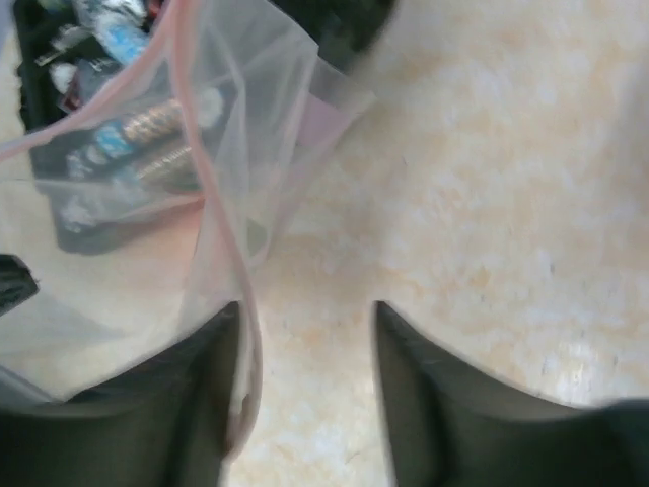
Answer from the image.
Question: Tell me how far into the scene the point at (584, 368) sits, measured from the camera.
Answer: ~0.347m

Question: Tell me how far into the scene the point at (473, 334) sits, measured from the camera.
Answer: ~0.375m

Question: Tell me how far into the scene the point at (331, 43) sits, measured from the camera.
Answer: ~0.274m

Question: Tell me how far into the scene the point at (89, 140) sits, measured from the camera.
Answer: ~0.450m

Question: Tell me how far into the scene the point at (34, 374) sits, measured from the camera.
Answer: ~0.510m

